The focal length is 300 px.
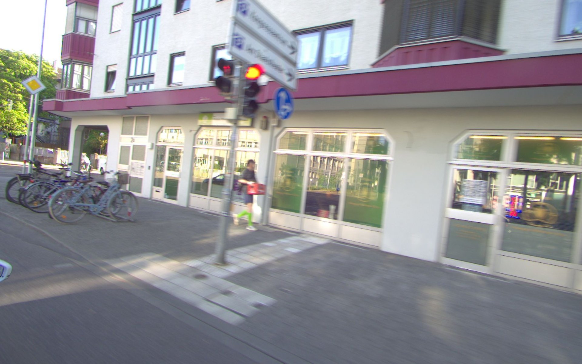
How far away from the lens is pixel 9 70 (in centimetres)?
4117

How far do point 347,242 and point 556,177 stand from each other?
20.6ft

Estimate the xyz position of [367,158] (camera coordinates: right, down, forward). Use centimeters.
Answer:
(191, -78, 762)

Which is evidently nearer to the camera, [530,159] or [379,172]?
[530,159]

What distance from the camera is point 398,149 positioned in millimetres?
7190

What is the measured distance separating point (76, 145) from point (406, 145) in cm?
1693

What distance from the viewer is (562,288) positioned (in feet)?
18.5

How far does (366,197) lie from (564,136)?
157 inches

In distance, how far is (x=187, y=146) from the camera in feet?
36.8

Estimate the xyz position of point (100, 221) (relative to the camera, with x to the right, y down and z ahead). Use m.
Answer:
(-4.43, 0.70, 6.90)

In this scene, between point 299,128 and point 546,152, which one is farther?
point 299,128

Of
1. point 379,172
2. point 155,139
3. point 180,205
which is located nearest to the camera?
point 379,172

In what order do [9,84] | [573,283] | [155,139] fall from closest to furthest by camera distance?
[573,283] < [155,139] < [9,84]

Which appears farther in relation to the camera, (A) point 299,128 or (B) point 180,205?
(B) point 180,205

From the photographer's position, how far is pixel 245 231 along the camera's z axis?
7757mm

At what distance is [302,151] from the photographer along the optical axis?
8670 mm

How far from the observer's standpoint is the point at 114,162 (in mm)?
13788

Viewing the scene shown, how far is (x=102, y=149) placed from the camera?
40.6 metres

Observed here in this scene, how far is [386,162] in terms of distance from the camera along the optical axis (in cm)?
743

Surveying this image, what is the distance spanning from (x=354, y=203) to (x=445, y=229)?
2187 millimetres

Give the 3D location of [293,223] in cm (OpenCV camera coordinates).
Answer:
(4, 94, 873)

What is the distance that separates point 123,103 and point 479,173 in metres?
12.3

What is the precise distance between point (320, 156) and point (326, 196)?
9.62 feet
